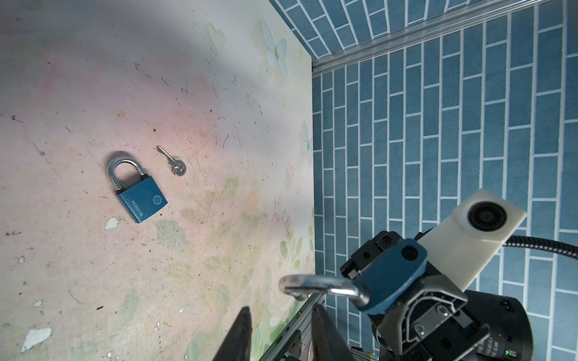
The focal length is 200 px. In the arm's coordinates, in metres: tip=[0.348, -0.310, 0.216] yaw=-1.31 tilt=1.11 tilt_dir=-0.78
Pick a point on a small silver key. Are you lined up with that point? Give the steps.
Small silver key: pixel (175, 162)
Where the gripper would land if lowered straight down: (94, 256)
Error right in the picture ≈ 0.077 m
Error up in the picture ≈ 0.092 m
Picture right, in the arm's axes = (cos(yaw), sin(yaw)) = (cos(-1.31), sin(-1.31)) = (0.258, -0.966)
Picture up, in the arm's axes = (-sin(yaw), cos(yaw)) = (0.966, 0.258)
Move = error right × picture right + error up × picture up = 0.077 × (0.258, -0.966) + 0.092 × (0.966, 0.258) = (0.109, -0.051) m
Target = tip + move = (0.348, -0.310) + (0.109, -0.051) = (0.457, -0.361) m
Length of the move = √(0.109² + (-0.051)²) = 0.120 m
Lined up (within 0.02 m)? 0.120 ≥ 0.02, so no
